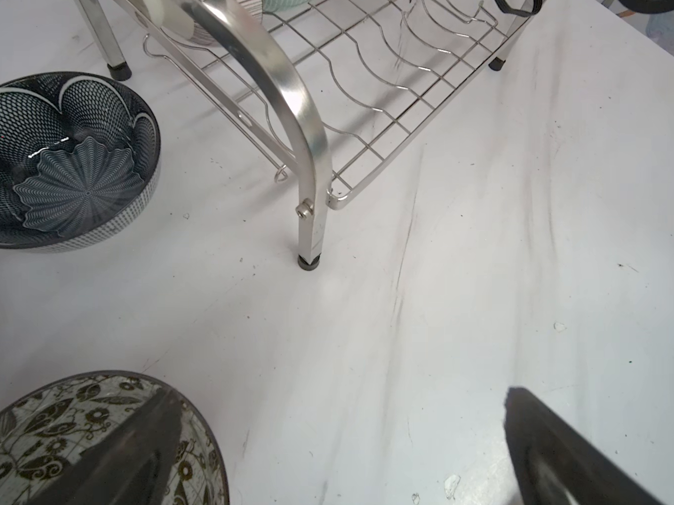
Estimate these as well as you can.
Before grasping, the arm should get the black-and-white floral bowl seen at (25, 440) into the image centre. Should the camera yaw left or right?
left
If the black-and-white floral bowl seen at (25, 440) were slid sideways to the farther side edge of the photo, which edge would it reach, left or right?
right
